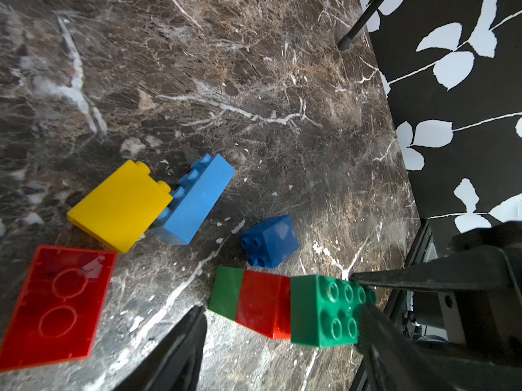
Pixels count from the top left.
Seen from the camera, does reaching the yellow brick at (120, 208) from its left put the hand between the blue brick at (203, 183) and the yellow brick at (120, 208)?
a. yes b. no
b
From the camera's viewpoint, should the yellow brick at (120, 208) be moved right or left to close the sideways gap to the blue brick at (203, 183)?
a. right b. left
a
